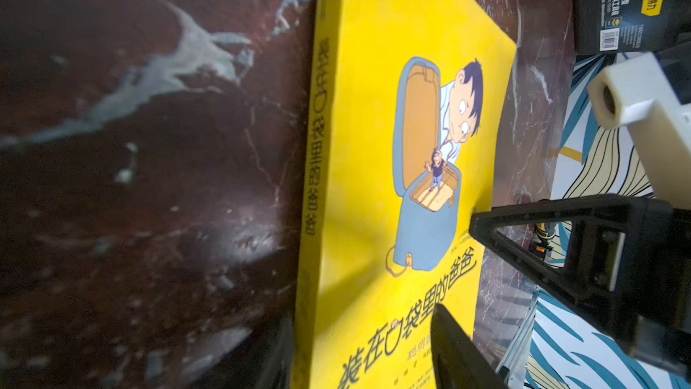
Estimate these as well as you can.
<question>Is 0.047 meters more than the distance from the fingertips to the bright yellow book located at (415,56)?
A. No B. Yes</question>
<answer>A.</answer>
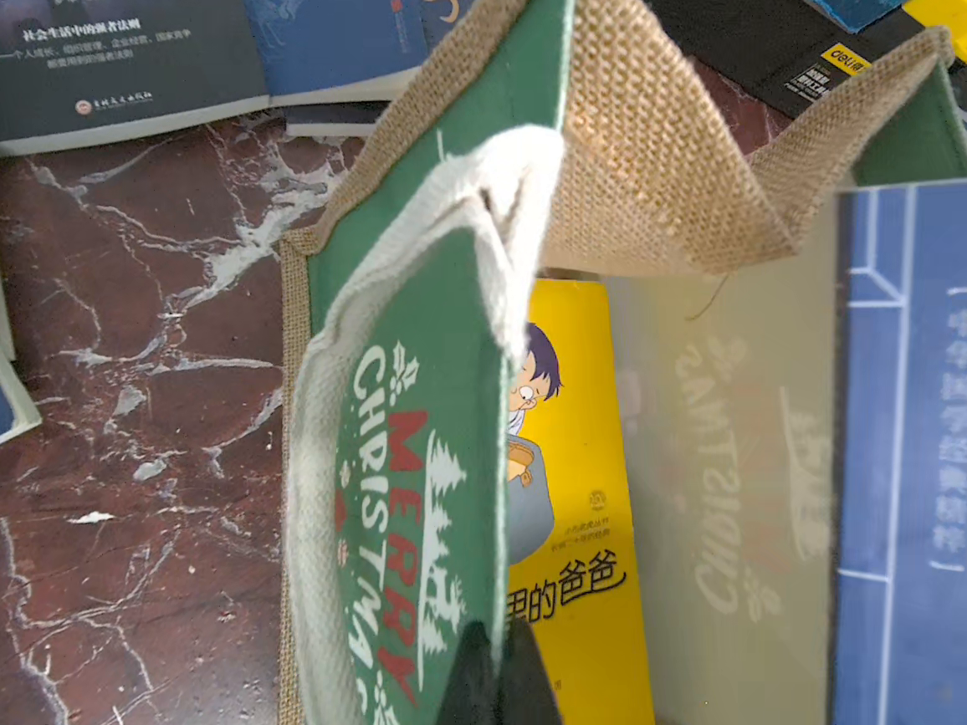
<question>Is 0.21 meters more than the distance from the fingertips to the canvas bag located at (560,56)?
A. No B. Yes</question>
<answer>B.</answer>
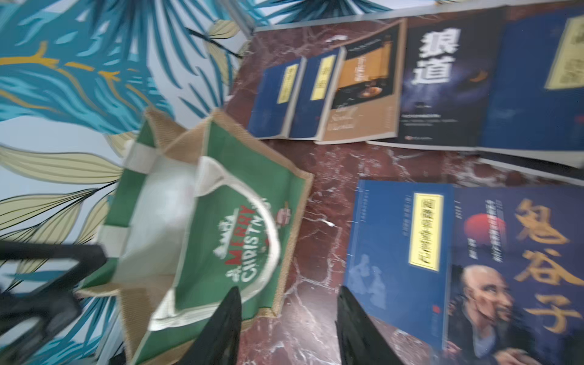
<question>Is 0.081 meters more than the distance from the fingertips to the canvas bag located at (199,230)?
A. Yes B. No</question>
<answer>B.</answer>
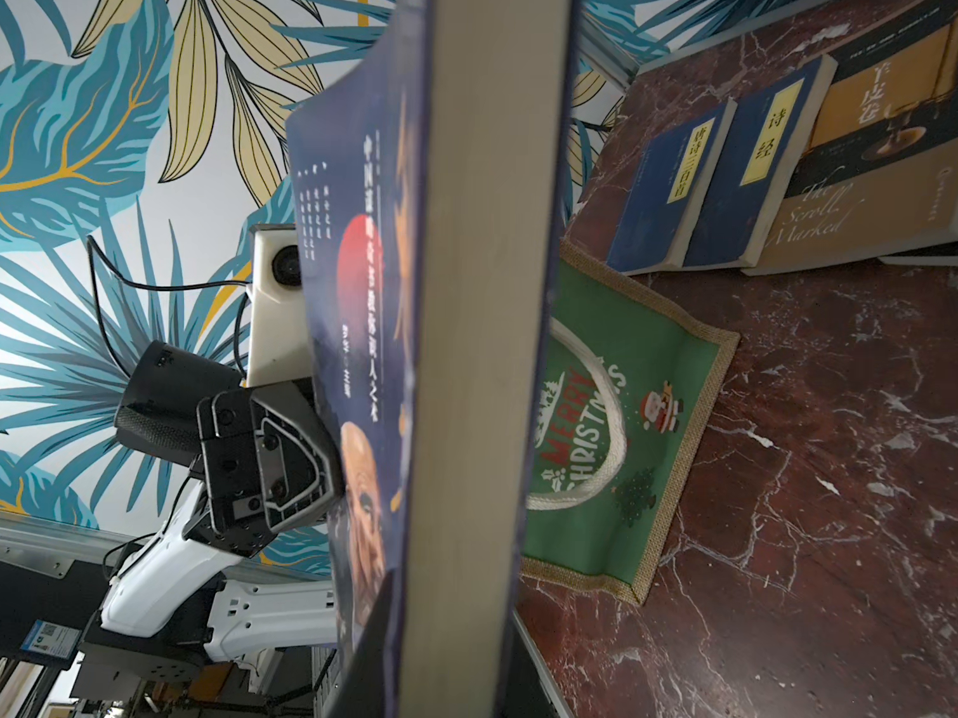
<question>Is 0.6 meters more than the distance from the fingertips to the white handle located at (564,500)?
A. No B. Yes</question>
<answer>B.</answer>
